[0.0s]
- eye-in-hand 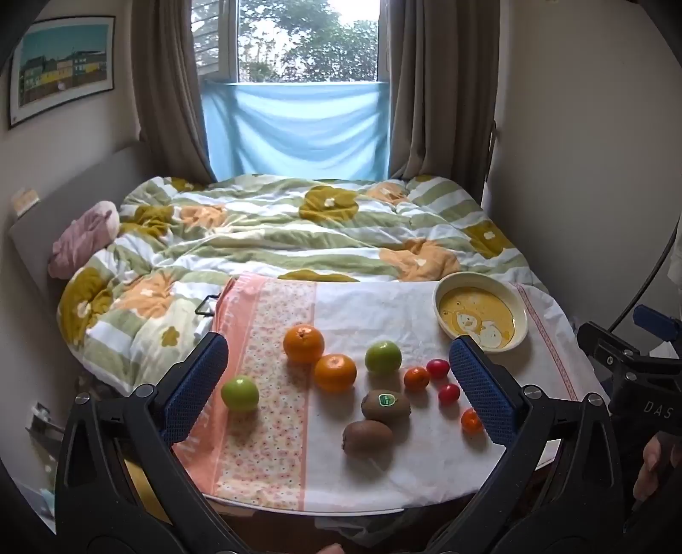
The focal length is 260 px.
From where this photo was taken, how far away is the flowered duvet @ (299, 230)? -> 963 mm from the camera.
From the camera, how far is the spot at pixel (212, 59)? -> Roughly 1102 mm.
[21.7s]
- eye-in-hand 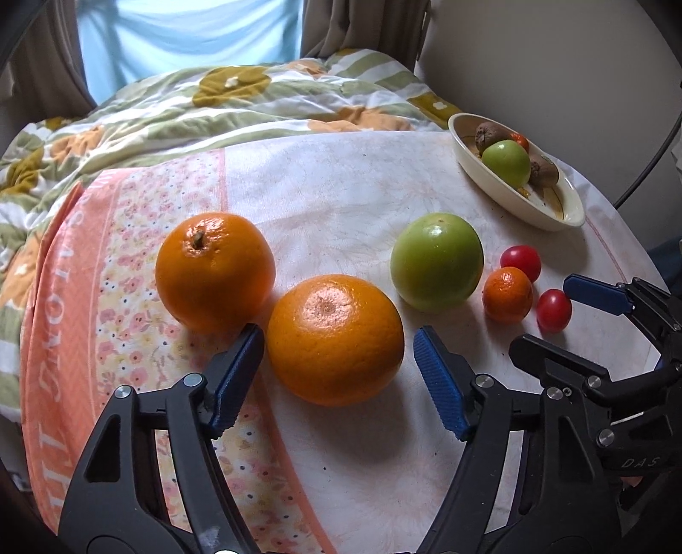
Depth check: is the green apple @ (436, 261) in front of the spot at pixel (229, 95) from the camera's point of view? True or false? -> true
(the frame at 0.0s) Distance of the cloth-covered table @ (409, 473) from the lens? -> Depth: 236 mm.
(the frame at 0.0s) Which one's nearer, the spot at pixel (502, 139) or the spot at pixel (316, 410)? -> The spot at pixel (316, 410) is in front.
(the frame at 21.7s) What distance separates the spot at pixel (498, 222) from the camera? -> 207 mm from the camera.
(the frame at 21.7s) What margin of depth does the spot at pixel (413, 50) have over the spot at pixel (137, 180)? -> 806 mm farther.
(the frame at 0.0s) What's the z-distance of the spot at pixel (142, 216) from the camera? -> About 944 mm from the camera.
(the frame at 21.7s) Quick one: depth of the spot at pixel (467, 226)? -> Roughly 128 mm from the viewpoint.
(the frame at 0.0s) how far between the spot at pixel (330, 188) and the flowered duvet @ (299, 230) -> About 308 mm, straight-line.
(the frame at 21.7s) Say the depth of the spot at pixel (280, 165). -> I'd say 207 mm.
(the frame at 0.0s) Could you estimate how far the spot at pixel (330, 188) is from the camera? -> Looks like 1155 mm.
